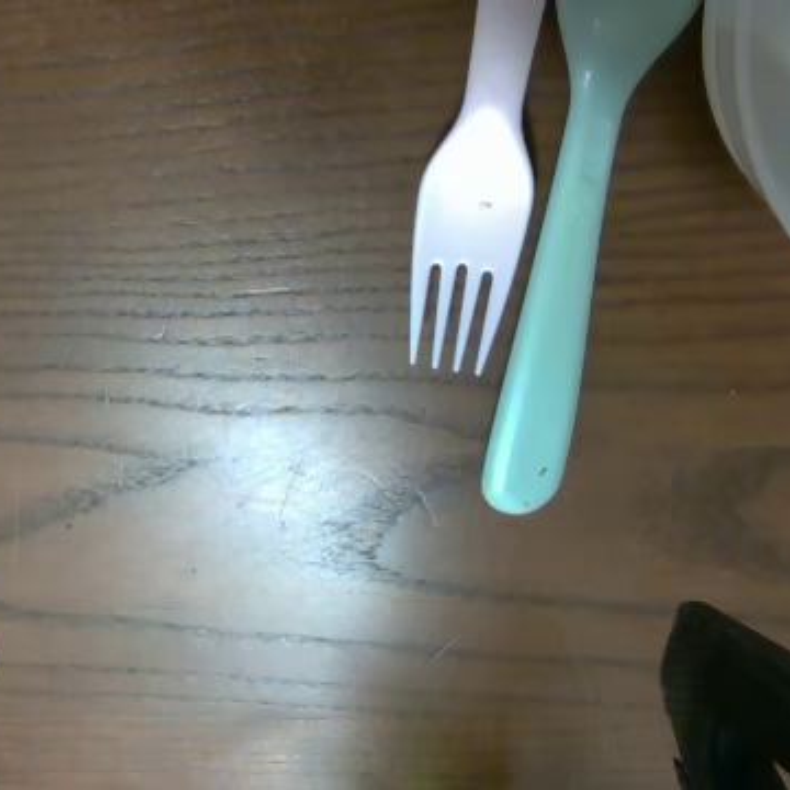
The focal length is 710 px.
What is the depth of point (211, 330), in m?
0.184
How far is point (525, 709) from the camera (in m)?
0.224
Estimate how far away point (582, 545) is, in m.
0.198
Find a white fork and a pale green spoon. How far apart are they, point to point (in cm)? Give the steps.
White fork: pixel (479, 176), depth ≈ 15.6 cm
Pale green spoon: pixel (619, 31), depth ≈ 14.4 cm
Gap across the image ≈ 3.7 cm
Depth gap = 15.6 - 14.4 = 1.2 cm
Total distance = sqrt(gap across the image^2 + depth gap^2) = sqrt(3.7^2 + 1.2^2) = 3.9 cm
